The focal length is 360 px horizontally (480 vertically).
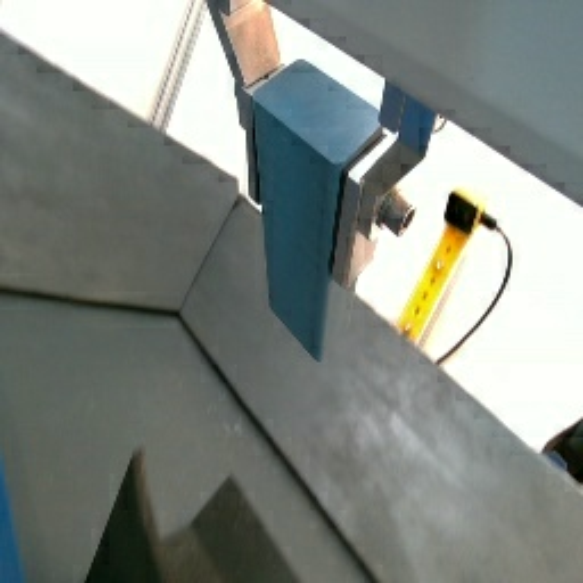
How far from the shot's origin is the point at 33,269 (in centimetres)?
36.8

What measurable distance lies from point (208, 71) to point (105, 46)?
23.1 centimetres

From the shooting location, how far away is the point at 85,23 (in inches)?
29.28

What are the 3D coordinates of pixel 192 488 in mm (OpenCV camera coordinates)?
(-79, 125, 304)

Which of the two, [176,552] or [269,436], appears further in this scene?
[269,436]

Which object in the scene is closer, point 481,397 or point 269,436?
point 269,436

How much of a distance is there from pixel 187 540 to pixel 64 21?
2.657 feet

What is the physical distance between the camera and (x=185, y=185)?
21.85 inches

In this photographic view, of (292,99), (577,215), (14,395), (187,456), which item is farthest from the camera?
(577,215)

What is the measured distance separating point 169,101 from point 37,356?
0.727 metres

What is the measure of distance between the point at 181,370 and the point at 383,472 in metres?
0.247

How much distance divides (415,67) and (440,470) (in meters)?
0.378

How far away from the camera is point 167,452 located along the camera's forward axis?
0.318m

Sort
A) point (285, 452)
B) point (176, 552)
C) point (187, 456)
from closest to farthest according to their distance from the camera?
point (176, 552), point (187, 456), point (285, 452)

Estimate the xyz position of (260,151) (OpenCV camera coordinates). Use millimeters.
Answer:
(-9, -40, 135)

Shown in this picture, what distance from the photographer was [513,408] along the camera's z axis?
43.6 centimetres

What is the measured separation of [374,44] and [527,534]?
0.402m

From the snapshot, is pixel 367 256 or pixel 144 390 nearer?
pixel 367 256

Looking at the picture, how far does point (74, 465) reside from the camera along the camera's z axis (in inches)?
10.12

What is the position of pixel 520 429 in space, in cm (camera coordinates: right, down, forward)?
(28.3, 12.2, 42.4)

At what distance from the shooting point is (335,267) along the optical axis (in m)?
0.135

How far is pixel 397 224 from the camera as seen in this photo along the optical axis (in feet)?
0.352

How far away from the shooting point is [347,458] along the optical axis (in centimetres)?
39.1
